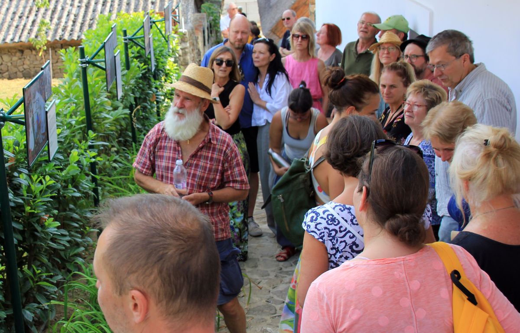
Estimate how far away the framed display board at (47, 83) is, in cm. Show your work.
Edges: (45, 62), (48, 99)
Physical size ≈ 20.5 cm
Apparent size = √((48 - 45)² + (99 - 62)²) = 37 px
Focal length ≈ 530 px
Distance from the camera = focal length · physical size / apparent size = 530 · 20.5 / 37 = 293.6 cm
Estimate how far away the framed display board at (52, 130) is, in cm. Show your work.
Edges: (50, 102), (53, 157)
Physical size ≈ 30.7 cm
Apparent size = √((53 - 50)² + (157 - 102)²) = 55 px
Distance from the camera = focal length · physical size / apparent size = 530 · 30.7 / 55 = 295.8 cm
